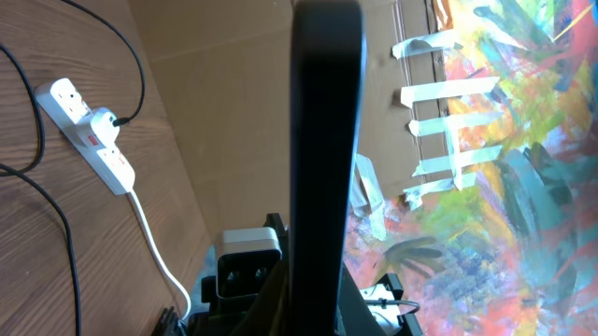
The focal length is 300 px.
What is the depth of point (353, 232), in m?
1.053
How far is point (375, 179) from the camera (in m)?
1.010
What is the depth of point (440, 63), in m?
0.931
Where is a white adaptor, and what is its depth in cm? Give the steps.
Location: (84, 124)
Endpoints: (54, 82), (133, 178)
Size in pixels = sqrt((133 - 54)**2 + (178 - 82)**2) = 124 px
True size ~ 19.4 cm
Depth = focal length * true size / size in pixels = 300 * 19.4 / 124 = 46.9 cm
